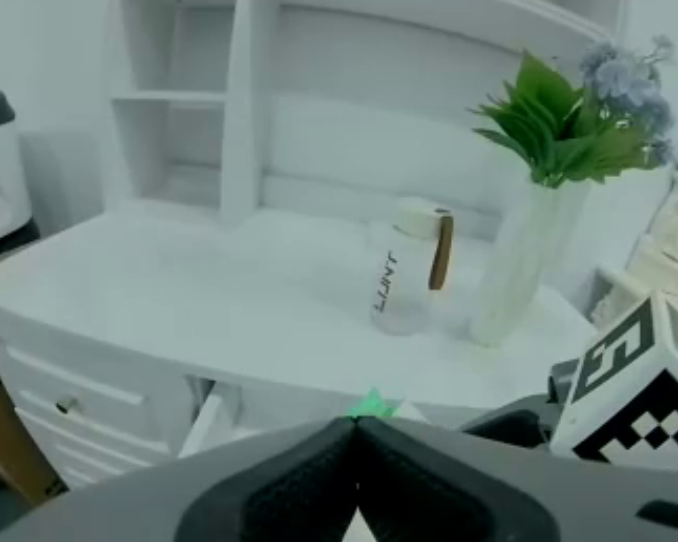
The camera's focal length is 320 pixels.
Say the depth of the surface at column 282, row 450. Answer in inches. Number only.
3.2
Between the surface at column 422, row 110 and the surface at column 401, row 9, how far is it (inches)? Number only.
9.3
Check if the surface at column 311, row 70 is closer to camera than the surface at column 282, row 200. Write 1 for yes and 0 for no.
1
How far from the camera would you say the surface at column 422, row 110 is (inches)? Number only.
27.7
distance from the surface at column 311, row 70 to the surface at column 282, row 200 (inches)? Number only.
13.0
Is the surface at column 401, row 9 farther from the camera than the surface at column 53, row 301? Write 1 for yes and 0 for no.
1
